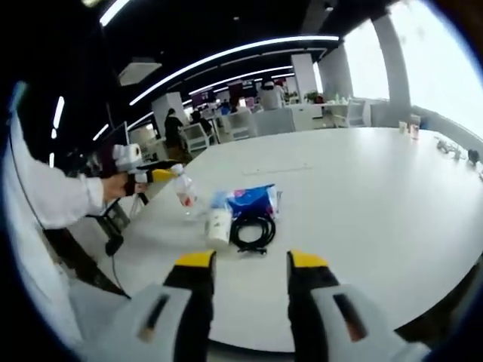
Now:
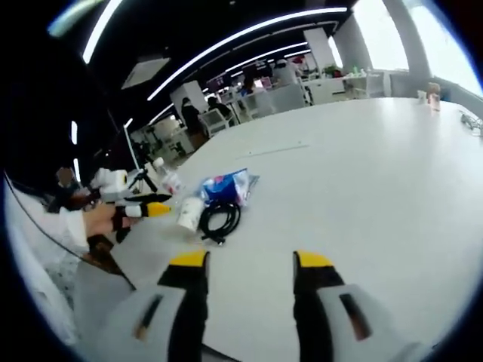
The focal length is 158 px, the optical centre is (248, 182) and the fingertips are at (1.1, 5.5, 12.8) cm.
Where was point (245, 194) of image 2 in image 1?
[277, 208]
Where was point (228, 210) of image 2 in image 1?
[261, 223]
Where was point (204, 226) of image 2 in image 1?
[236, 239]
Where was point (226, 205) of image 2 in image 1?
[256, 218]
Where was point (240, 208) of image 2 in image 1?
[273, 221]
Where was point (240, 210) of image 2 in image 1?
[273, 223]
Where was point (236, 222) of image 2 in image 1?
[272, 235]
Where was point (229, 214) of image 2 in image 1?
[263, 227]
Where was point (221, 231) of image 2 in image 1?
[259, 242]
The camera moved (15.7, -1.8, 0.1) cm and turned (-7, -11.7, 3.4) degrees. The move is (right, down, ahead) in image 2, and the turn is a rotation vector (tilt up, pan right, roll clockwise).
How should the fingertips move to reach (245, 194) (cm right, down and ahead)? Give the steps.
Match in image 1: (277, 208)
Lens distortion: small
Without the rotation = (277, 208) rotated by (7, 11.7, -3.4) degrees = (313, 187)
Disparity in x = 313 - 245 = 68 px
Pixels from centre = 313 - 248 = 65 px
Depth = (focal length * move right - pixels from centre * move ahead) / disparity = (158 * 15.7 - 65 * 0.1) / 68 = (2480.6 - 6.5) / 68 = 2474.1 / 68 = 36.4 cm
Right of the camera = (x - centre x) * depth / focal length = (245 - 248) * 36.4 / 158 = -0.7 cm
Down from the camera = (y - centre y) * depth / focal length = (194 - 182) * 36.4 / 158 = 2.8 cm
From the fingertips = (right, down, depth) - fingertips = (-0.7, 2.8, 36.4) - (1.1, 5.5, 12.8) = (-1.8, -2.7, 23.6) cm
Between the fingers? no
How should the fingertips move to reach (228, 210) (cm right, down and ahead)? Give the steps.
Match in image 1: (261, 223)
Lens distortion: small
Without the rotation = (261, 223) rotated by (7, 11.7, -3.4) degrees = (296, 202)
Disparity in x = 296 - 228 = 68 px
Pixels from centre = 296 - 248 = 48 px
Depth = (focal length * move right - pixels from centre * move ahead) / disparity = (158 * 15.7 - 48 * 0.1) / 68 = (2480.6 - 4.8) / 68 = 2475.8 / 68 = 36.4 cm
Right of the camera ~ -4.8 cm
Down from the camera ~ 6.5 cm
From the fingertips = (right, down, depth) - fingertips = (-4.8, 6.5, 36.4) - (1.1, 5.5, 12.8) = (-5.9, 1.0, 23.6) cm
Between the fingers? no
